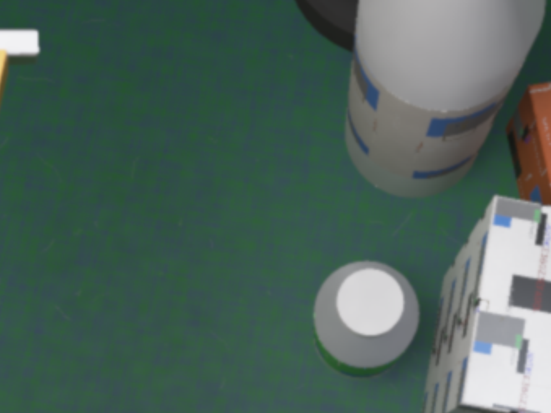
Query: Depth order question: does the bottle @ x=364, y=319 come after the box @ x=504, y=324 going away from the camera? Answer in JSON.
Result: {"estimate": true}
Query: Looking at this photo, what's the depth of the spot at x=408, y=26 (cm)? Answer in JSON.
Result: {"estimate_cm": 45.2}
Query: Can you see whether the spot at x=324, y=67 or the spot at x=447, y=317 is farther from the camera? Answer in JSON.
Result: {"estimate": "spot at x=324, y=67"}
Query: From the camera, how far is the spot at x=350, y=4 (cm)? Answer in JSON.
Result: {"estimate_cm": 63.7}
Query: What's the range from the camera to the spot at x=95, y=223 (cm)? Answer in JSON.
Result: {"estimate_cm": 64.7}
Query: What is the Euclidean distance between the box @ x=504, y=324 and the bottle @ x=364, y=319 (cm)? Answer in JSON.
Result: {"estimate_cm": 9.2}
